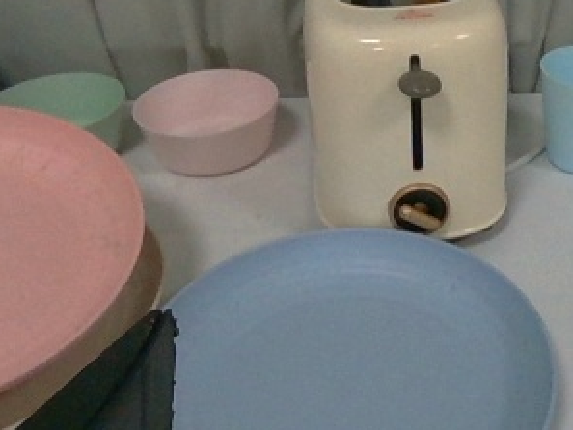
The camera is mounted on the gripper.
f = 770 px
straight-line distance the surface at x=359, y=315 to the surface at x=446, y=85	14.9 cm
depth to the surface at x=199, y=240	56.6 cm
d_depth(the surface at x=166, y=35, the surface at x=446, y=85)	24.3 cm
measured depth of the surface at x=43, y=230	51.0 cm
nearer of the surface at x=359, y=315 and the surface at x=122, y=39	the surface at x=359, y=315
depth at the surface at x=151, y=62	71.7 cm
